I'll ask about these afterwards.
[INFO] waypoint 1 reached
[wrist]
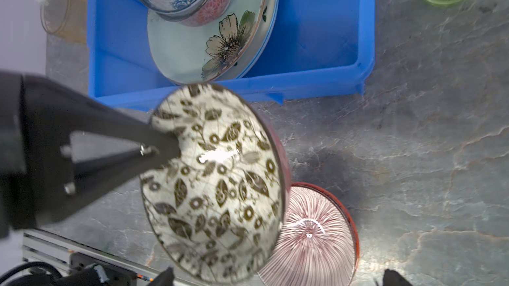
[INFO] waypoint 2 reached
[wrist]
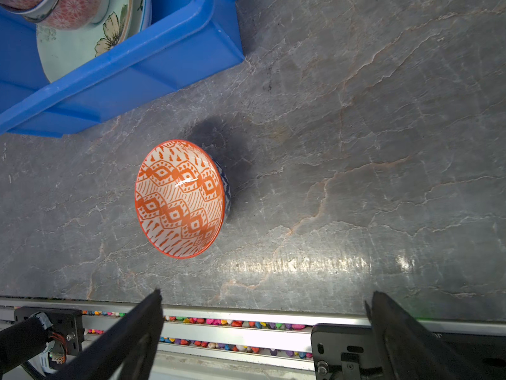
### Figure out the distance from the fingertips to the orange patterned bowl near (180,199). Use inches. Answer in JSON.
{"answer_in": 8.4}

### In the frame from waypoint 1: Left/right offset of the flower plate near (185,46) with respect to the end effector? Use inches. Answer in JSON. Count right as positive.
{"right_in": -5.1}

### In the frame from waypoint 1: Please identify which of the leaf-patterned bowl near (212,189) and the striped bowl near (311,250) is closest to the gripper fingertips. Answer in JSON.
{"answer": "leaf-patterned bowl"}

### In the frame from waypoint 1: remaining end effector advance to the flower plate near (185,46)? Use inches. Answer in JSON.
{"answer_in": 11.4}

